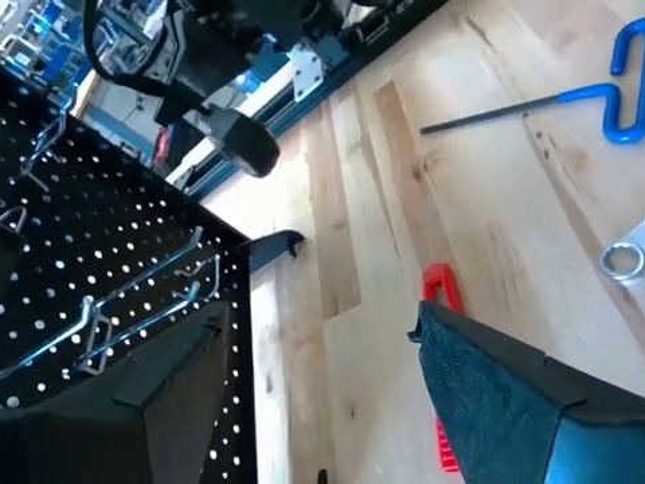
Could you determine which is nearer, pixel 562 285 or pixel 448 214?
pixel 562 285

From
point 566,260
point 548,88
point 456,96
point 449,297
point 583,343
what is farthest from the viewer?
point 456,96

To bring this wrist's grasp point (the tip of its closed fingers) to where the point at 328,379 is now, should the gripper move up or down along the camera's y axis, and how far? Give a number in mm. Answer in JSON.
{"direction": "down", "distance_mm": 96}

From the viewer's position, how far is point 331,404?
0.353 metres

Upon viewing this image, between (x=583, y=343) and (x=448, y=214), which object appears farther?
(x=448, y=214)

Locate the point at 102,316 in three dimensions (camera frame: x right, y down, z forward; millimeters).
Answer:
(-158, 54, 301)

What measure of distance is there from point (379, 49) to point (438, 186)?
0.826 ft

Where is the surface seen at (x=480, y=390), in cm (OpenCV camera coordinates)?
(2.8, 2.7, 7.9)

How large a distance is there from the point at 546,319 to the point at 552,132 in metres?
0.147

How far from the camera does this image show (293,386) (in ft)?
1.274

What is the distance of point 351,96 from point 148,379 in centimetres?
53.8

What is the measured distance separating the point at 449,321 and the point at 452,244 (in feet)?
0.881

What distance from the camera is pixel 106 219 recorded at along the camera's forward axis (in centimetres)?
35.5

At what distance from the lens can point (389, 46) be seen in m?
0.547

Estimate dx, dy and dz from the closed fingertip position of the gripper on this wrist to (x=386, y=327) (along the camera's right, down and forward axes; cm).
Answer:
(4.9, 4.9, 24.3)

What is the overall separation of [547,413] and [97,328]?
11.79 inches

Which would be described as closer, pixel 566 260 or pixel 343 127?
pixel 566 260

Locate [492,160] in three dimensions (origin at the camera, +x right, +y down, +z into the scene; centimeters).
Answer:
(13.7, -6.6, 36.4)

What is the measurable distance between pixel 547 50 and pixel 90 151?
405 millimetres

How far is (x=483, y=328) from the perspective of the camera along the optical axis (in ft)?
0.297

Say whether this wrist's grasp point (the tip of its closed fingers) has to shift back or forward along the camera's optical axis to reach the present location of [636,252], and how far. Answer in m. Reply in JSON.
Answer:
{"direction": "forward", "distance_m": 0.150}

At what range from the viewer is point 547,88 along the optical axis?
36.1 cm

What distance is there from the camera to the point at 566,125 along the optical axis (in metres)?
0.334

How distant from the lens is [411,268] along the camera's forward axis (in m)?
0.365

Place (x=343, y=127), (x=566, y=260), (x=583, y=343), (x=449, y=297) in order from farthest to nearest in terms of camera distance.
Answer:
(x=343, y=127) → (x=449, y=297) → (x=566, y=260) → (x=583, y=343)

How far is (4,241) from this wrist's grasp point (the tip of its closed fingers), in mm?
157

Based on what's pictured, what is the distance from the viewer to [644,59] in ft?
1.018
